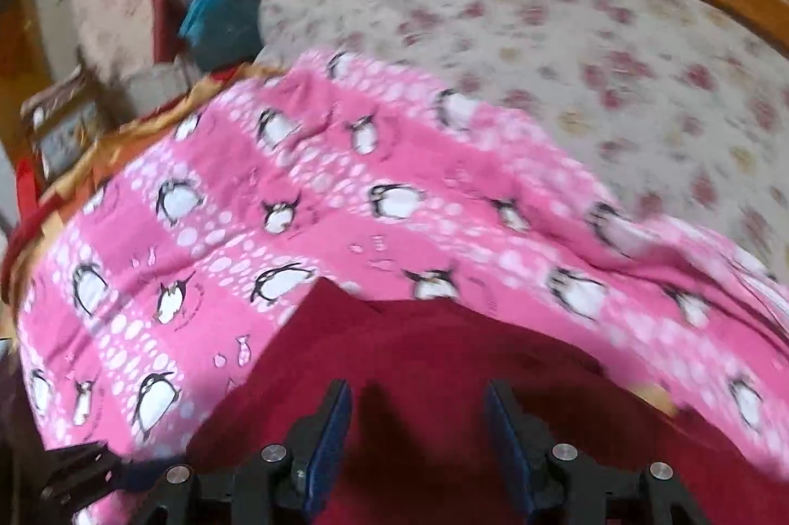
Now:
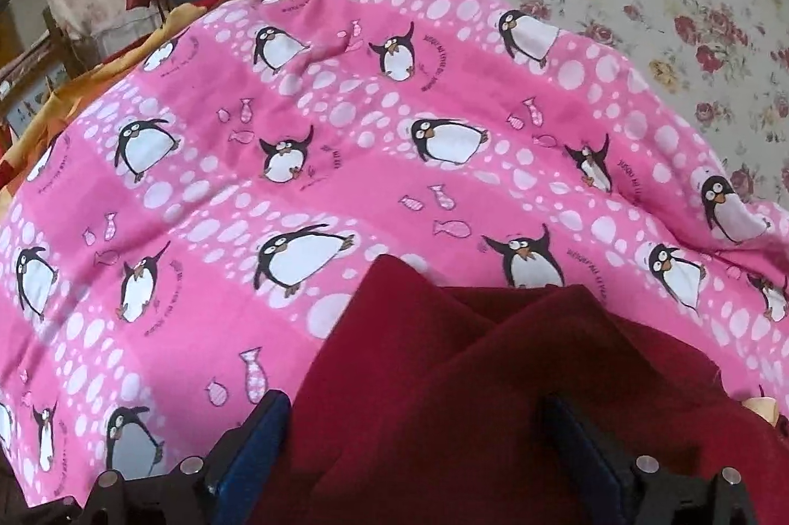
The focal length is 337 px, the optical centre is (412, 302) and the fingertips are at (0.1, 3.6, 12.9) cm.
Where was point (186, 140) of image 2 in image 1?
[208, 198]
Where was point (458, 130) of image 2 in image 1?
[403, 192]
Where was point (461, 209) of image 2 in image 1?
[391, 251]
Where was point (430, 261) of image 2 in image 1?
[362, 285]
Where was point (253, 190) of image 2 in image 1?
[256, 238]
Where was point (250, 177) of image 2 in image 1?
[254, 228]
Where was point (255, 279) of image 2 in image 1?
[251, 296]
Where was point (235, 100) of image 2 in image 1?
[244, 168]
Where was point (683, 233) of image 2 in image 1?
[589, 258]
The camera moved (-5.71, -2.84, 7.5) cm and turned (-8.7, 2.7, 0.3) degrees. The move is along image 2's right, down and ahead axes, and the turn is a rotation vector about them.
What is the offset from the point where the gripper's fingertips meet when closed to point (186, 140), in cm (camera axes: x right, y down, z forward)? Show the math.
In image 1: (208, 198)
Lens distortion: too large to triangulate
Depth ≈ 19.0 cm
Right of the camera ≈ -17.0 cm
Down from the camera ≈ -12.2 cm
Offset = (right, down, depth) − fingertips = (-17.0, -12.2, 19.0) − (0.1, 3.6, 12.9) = (-17.1, -15.8, 6.1) cm
Between the fingers? no
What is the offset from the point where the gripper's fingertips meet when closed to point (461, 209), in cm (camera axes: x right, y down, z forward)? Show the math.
In image 1: (391, 251)
Lens distortion: small
With the camera's turn undone = (391, 251) rotated by (8.7, -2.7, -0.3) degrees = (374, 197)
Disparity in x = 374 − 461 = -87 px
Pixels from centre = 374 − 412 = -38 px
Depth = (focal length × move right − pixels from centre × move ahead) ÷ disparity = (337 × (-5.71) − (-38) × 7.5) ÷ (-87) = (-1924.27 − (-285)) ÷ (-87) = -1639.27 ÷ (-87) = 18.8 cm
Right of the camera ≈ 2.9 cm
Down from the camera ≈ -5.4 cm
Offset = (right, down, depth) − fingertips = (2.9, -5.4, 18.8) − (0.1, 3.6, 12.9) = (2.8, -9.0, 5.9) cm
Between the fingers? no
